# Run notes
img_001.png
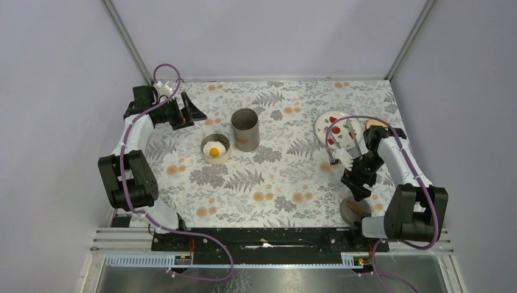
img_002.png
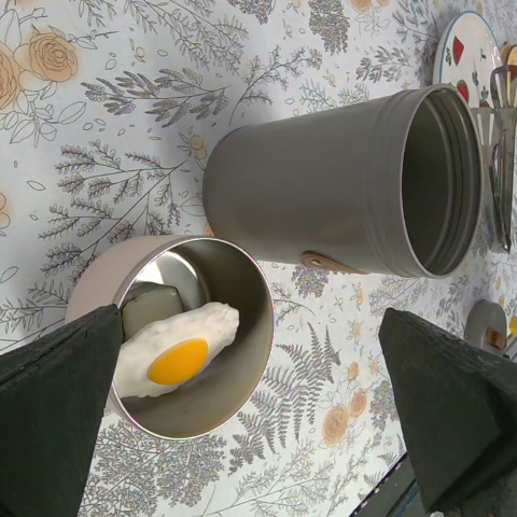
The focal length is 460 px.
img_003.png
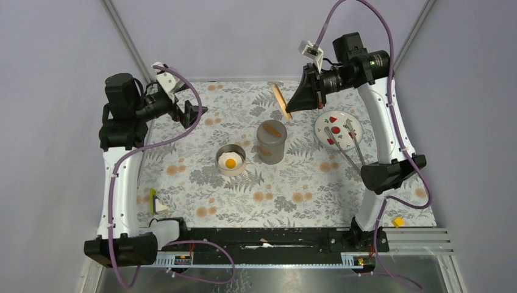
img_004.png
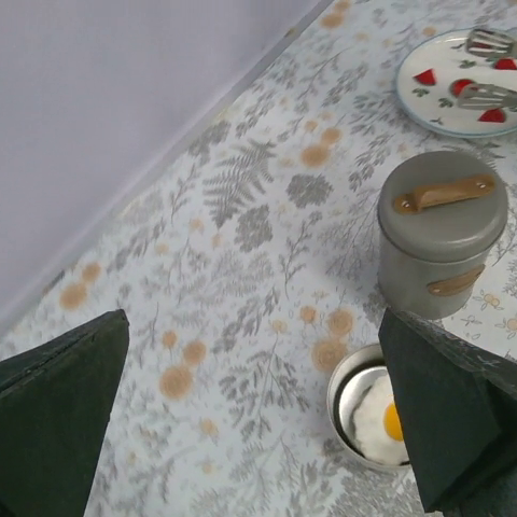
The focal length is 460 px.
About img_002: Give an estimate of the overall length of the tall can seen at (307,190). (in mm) 184 millimeters
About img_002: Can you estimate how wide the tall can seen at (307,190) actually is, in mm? 97 millimeters
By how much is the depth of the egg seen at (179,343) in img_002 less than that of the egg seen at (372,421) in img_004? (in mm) 163 millimeters
